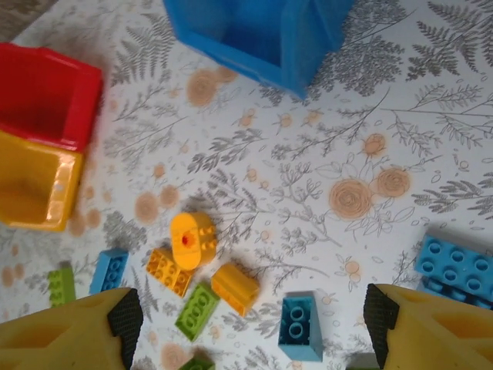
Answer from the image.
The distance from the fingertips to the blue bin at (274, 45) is 30.1 centimetres.
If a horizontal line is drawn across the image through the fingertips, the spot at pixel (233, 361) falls below it.
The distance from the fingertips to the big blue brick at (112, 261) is 35.3 centimetres.
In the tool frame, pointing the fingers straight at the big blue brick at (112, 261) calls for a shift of 17.8 centimetres to the left and 18.4 centimetres down.
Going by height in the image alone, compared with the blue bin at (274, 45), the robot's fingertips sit lower.
